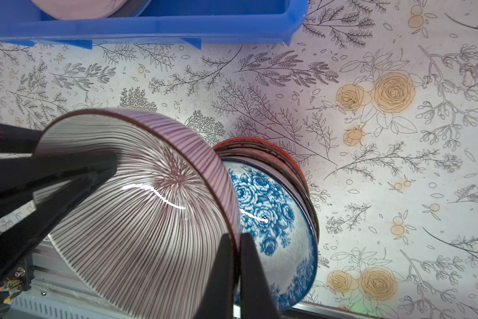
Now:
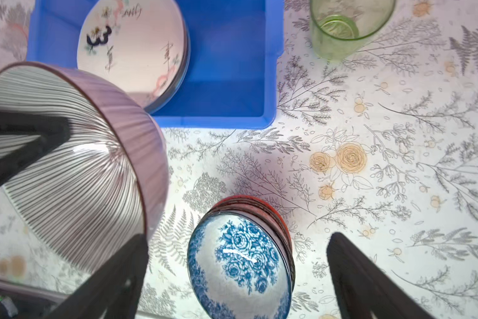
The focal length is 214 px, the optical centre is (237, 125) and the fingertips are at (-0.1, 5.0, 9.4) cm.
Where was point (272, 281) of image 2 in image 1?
[283, 243]
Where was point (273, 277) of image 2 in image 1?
[284, 238]
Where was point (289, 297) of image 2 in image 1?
[314, 262]
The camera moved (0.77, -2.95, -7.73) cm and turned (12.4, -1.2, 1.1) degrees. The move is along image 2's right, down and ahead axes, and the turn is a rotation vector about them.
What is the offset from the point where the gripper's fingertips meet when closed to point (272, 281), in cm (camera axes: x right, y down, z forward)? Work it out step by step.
In image 1: (283, 243)
Lens distortion: small, but non-square pixels can throw off triangulation
Estimated depth: about 24.0 cm
Right of the camera: about 3.8 cm
Down from the camera: about 16.4 cm
From the fingertips = (right, down, depth) - fingertips = (3.8, 16.4, 24.0) - (-0.1, 5.0, 9.4) = (3.9, 11.4, 14.6) cm
Between the fingers? no
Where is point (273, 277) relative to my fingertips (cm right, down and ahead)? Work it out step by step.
In image 1: (284, 238)
Lens distortion: small, but non-square pixels can throw off triangulation
Estimated depth: about 24.1 cm
Right of the camera: about 4.0 cm
Down from the camera: about 16.0 cm
From the fingertips = (right, down, depth) - fingertips = (4.0, 16.0, 24.1) - (-0.1, 5.0, 9.4) = (4.1, 11.0, 14.7) cm
Between the fingers? no
